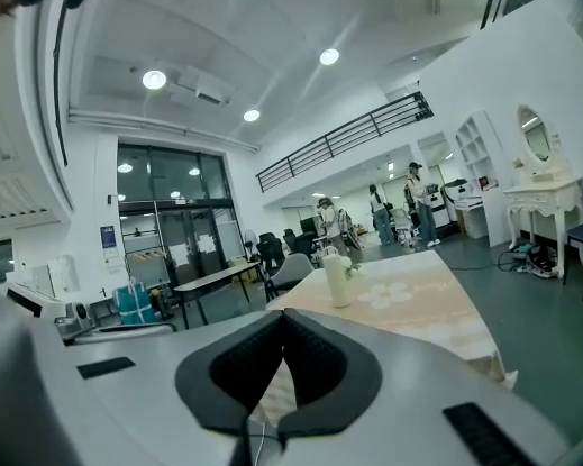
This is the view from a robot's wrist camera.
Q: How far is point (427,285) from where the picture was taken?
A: 1.6 ft
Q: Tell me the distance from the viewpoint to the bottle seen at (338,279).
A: 1.8 ft
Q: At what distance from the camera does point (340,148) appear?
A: 15.8 ft
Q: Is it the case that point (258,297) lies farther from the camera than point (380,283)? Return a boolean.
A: true
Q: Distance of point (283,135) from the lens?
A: 19.1 ft
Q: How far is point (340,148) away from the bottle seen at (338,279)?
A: 17.3 ft
